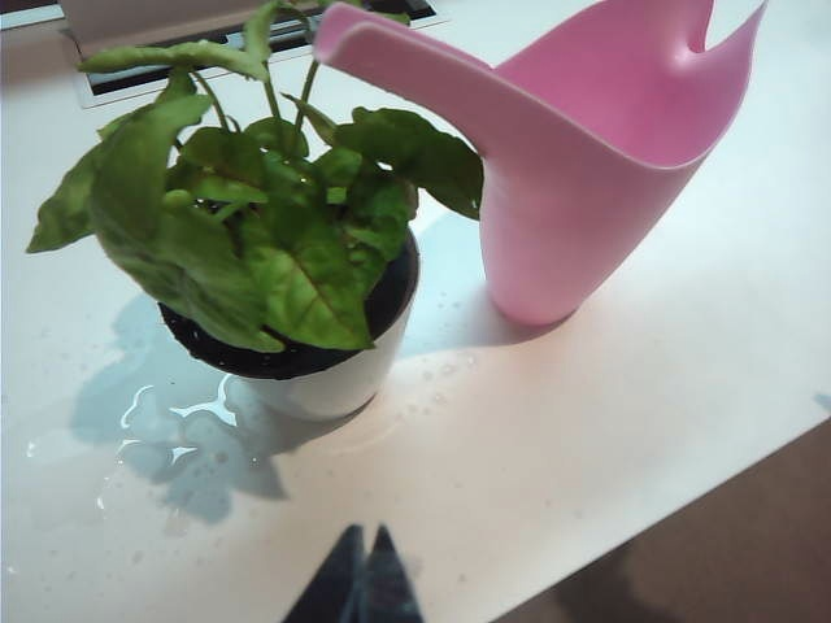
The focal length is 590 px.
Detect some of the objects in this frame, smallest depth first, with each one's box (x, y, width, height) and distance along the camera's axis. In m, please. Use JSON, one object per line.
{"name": "potted green plant", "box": [27, 0, 455, 418], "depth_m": 0.222}
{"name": "pink watering can", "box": [314, 0, 452, 324], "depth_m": 0.252}

